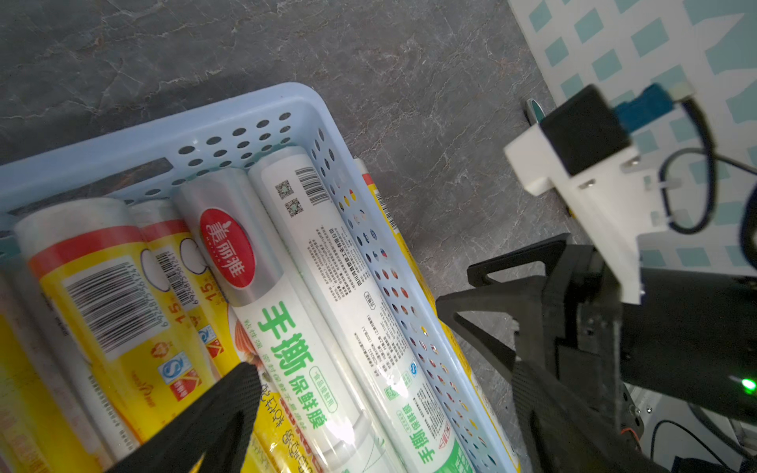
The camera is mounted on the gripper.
Query: Sideways distance, fingertips to the light blue basket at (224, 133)?
Result: 9.0 cm to the left
Query: What vertical correction in the tool frame aligns the tool tip with the light blue basket?
Result: 6.5 cm up
Query: Along the gripper's forward direction, how far do the fingertips have left to the light blue basket?
Result: ~9.8 cm
